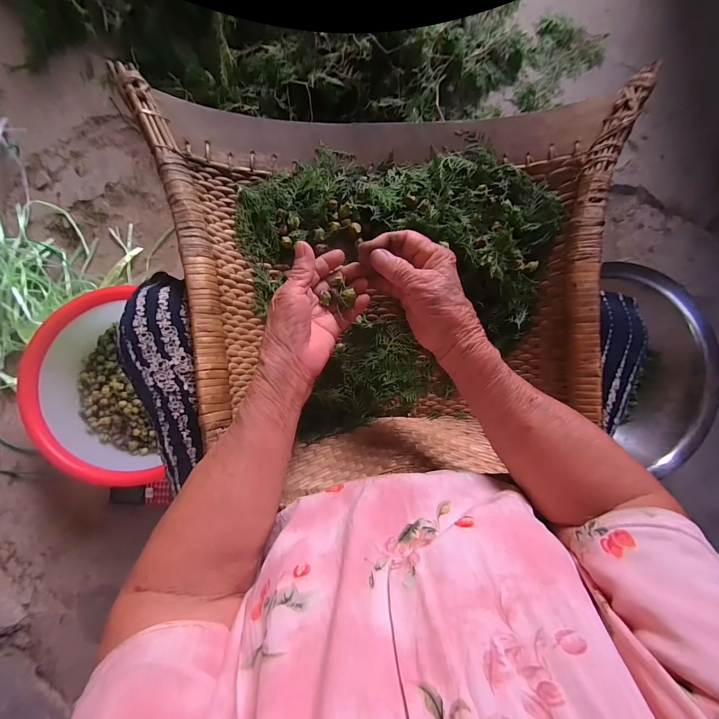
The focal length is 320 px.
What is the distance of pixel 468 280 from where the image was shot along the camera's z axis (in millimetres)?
363

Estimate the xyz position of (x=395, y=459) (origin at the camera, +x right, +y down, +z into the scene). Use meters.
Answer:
(0.039, 0.109, 0.350)

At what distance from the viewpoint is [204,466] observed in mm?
259

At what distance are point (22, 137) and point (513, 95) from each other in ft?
3.64

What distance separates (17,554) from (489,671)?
94.1 centimetres

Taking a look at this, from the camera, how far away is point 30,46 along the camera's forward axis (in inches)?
27.08

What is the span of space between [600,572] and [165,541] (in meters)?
0.30

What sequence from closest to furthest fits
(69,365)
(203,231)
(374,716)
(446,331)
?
1. (374,716)
2. (446,331)
3. (203,231)
4. (69,365)

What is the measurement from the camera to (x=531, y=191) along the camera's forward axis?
14.85 inches

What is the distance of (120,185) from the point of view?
0.73m

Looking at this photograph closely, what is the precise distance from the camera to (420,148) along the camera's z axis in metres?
0.39

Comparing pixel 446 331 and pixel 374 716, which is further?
pixel 446 331

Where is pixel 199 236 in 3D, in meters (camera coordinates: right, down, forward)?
(-0.155, -0.120, 0.313)

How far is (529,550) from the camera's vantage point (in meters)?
0.22

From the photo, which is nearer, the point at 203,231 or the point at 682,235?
the point at 203,231

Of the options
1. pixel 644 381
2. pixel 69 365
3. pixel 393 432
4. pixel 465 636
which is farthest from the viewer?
pixel 644 381

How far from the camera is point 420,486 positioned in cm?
28.0

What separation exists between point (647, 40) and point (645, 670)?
1.28 metres

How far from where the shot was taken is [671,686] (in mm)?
148

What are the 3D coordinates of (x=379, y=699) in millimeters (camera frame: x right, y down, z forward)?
(10, 167, 158)

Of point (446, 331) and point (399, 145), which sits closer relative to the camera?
point (446, 331)

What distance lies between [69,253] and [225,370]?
26.80 inches

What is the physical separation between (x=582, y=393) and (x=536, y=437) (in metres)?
0.10
